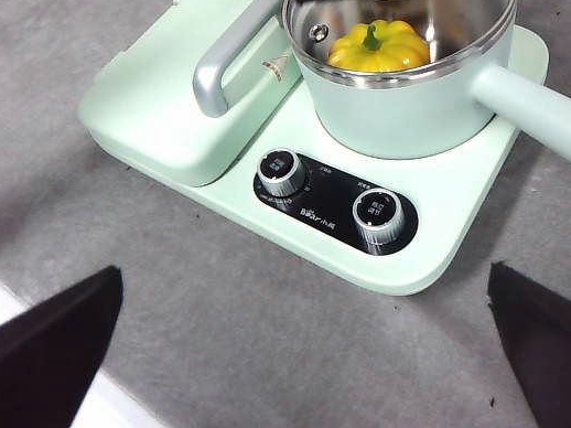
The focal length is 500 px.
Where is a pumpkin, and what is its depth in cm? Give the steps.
Pixel: (380, 47)
Edges: (331, 46), (427, 46)
Span in the image = 427 - 331 = 96 px
Actual span ≈ 7.2 cm
Distance from the camera = focal length · actual span / span in the image = 500 · 7.2 / 96 = 37.5 cm
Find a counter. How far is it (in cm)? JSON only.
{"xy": [164, 285], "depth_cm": 42.3}
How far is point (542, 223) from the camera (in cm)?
37.2
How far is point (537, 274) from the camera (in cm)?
35.2
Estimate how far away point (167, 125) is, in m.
0.41
